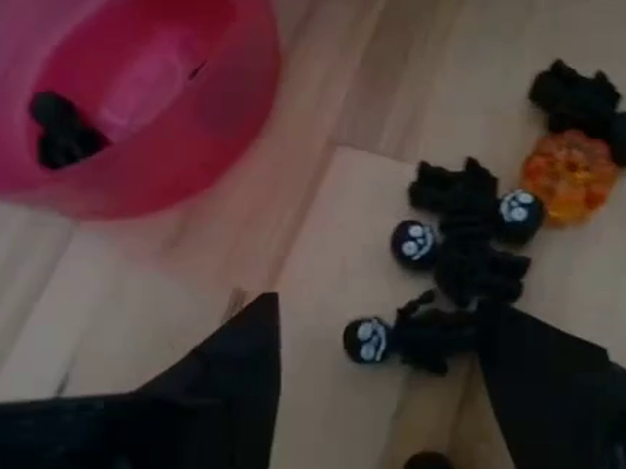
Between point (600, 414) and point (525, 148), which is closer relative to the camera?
point (600, 414)

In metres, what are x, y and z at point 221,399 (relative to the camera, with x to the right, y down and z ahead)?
(-0.012, 0.022, 0.064)

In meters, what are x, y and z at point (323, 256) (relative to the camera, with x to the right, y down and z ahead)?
(0.003, 0.006, 0.132)

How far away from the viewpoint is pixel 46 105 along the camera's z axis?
0.15 meters

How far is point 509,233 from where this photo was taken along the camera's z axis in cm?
11.3

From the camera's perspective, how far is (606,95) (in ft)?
0.39

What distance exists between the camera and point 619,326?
4.20 inches

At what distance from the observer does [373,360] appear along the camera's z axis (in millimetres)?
112

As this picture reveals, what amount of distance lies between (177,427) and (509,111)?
0.398 feet

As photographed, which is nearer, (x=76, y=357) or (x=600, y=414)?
(x=600, y=414)

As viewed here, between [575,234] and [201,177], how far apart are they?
0.10 metres

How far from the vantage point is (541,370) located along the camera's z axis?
75 mm

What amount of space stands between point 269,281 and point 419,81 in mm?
75

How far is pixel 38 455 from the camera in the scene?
0.121 feet

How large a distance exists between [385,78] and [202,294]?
3.34 inches

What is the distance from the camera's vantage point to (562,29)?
13.7cm

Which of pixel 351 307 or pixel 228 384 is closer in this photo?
pixel 228 384

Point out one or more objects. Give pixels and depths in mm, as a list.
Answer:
- pink bowl (85, 78): 173 mm
